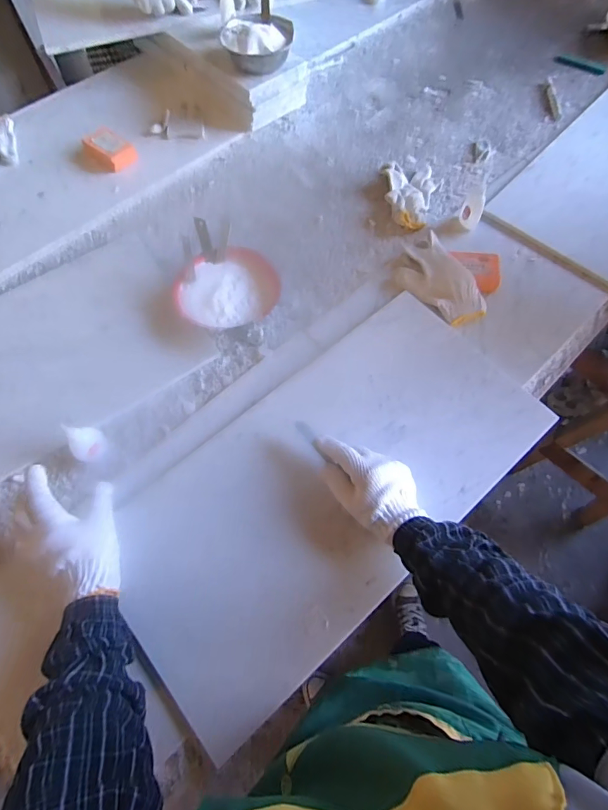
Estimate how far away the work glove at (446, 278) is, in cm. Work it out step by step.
Endpoints: (402, 243), (473, 321)
Actual span ≈ 17.8 cm
Apparent span = √((473 − 402)² + (321 − 243)²) = 105 px
Focal length ≈ 420 px
Depth = focal length × actual span / apparent span = 420 × 17.8 / 105 = 71.2 cm
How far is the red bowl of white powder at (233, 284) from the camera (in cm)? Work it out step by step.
Endpoints: (173, 288), (280, 288)
Actual span ≈ 17.7 cm
Apparent span = 280 − 173 = 107 px
Depth = focal length × actual span / apparent span = 420 × 17.7 / 107 = 69.5 cm
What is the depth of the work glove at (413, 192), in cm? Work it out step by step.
Endpoints: (397, 164), (397, 225)
Actual span ≈ 11.8 cm
Apparent span = 225 − 164 = 61 px
Depth = focal length × actual span / apparent span = 420 × 11.8 / 61 = 81.2 cm
